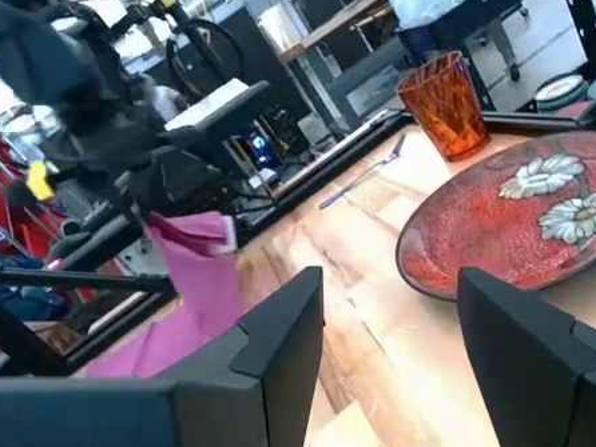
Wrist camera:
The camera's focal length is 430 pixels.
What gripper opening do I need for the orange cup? 0.078 meters
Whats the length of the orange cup 0.140 meters
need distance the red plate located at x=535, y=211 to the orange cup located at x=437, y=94 0.223 meters
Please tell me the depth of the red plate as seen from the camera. 0.371 meters
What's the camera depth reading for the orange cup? 0.533 meters
